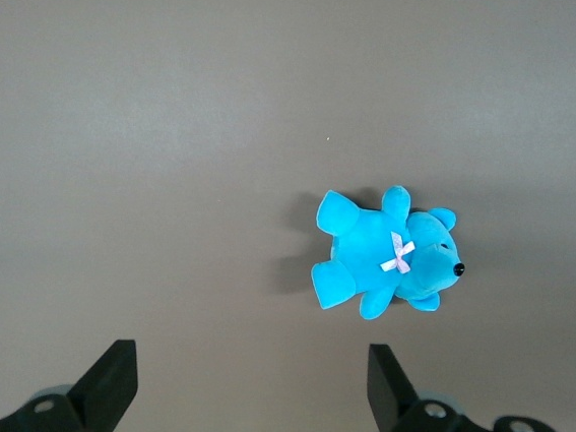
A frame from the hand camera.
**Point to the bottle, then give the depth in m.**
no bottle in view

